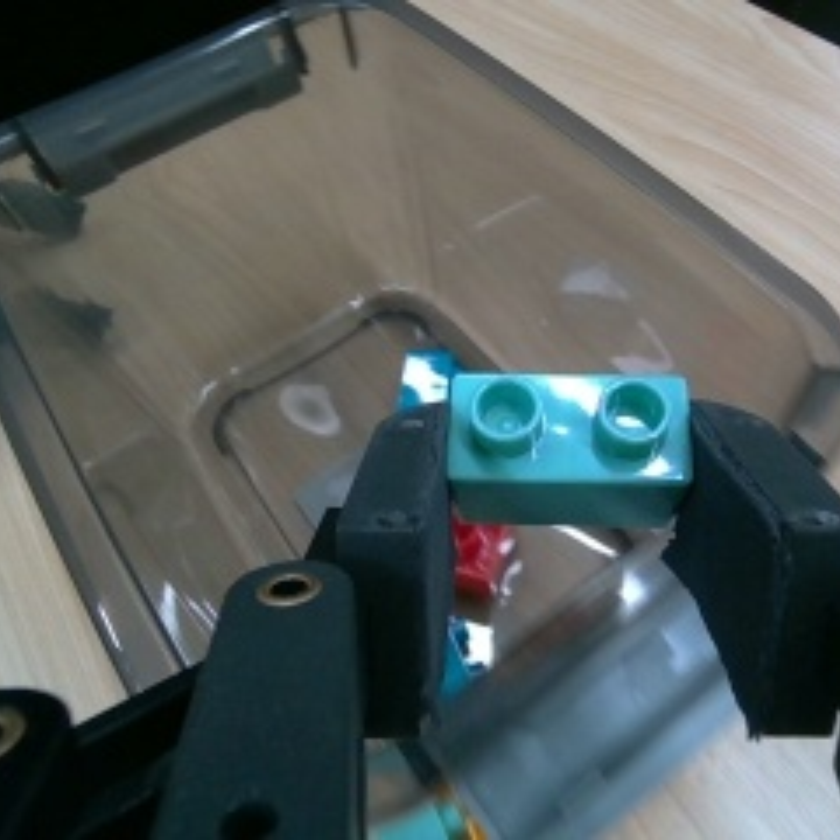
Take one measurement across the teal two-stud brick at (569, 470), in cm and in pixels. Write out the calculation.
Actual size ~ 2.0 cm
Endpoints: (568, 522), (571, 375)
Size in the image = sqrt((571 - 568)**2 + (522 - 375)**2) = 147 px
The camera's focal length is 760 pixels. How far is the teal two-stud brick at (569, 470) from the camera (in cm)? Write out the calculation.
Distance from the camera = focal length * actual size / size in the image = 760 * 2.0 / 147 = 10.3 cm
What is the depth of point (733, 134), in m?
0.406
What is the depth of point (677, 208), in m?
0.195
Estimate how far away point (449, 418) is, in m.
0.101
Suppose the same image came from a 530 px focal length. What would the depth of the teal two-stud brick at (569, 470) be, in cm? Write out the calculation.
Distance from the camera = focal length * actual size / size in the image = 530 * 2.0 / 147 = 7.2 cm
